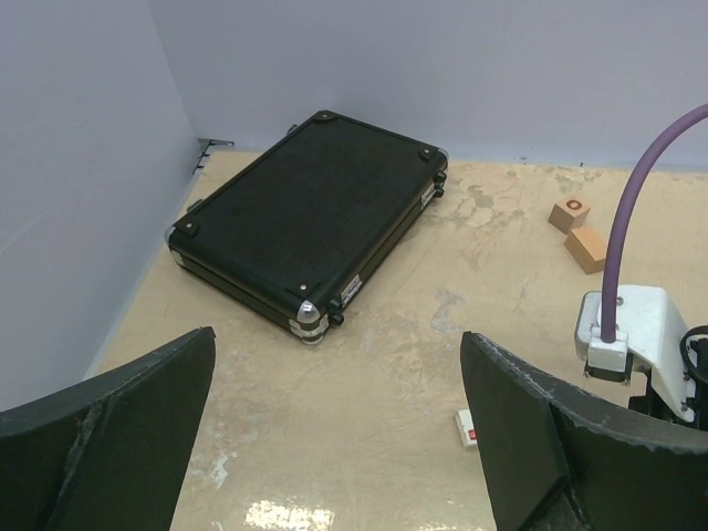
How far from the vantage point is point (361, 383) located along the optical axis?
411 mm

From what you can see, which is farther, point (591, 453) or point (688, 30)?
point (688, 30)

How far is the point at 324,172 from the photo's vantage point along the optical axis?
517 millimetres

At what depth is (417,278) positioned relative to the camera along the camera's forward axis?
489 millimetres

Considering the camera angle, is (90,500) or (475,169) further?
(475,169)

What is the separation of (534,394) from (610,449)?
2.7 centimetres

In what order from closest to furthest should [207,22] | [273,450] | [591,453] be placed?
[591,453]
[273,450]
[207,22]

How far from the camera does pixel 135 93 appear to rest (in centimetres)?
52.9

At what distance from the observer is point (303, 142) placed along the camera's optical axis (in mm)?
557

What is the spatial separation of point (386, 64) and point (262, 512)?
20.77 inches

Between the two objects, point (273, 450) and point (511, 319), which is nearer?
point (273, 450)

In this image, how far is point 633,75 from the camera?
0.54 meters

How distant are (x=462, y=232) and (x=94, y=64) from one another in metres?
0.45

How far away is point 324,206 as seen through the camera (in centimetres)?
47.8

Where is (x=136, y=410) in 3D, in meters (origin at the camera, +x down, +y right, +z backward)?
(0.031, -0.049, -0.094)

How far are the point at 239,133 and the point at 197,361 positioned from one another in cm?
61.3

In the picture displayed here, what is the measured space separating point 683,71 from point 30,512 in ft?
2.29

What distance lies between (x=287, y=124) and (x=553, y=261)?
1.395 feet

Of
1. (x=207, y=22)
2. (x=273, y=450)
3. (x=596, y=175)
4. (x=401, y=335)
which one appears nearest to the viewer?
(x=273, y=450)

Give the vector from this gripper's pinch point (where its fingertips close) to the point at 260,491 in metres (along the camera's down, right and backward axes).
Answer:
(0.159, -0.075, -0.204)

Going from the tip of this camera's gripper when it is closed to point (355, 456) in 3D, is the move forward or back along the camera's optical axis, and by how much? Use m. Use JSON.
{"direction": "forward", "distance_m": 0.220}

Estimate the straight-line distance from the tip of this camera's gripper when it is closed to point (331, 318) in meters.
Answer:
0.28

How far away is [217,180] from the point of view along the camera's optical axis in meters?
0.62

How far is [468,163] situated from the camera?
62.1cm

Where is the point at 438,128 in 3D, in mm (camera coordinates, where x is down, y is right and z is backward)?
(-204, 113, -628)

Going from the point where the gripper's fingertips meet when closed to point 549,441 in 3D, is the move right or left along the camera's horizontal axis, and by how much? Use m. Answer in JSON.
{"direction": "right", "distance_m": 0.044}

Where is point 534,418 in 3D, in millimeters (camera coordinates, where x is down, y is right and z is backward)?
(31, 36, -89)
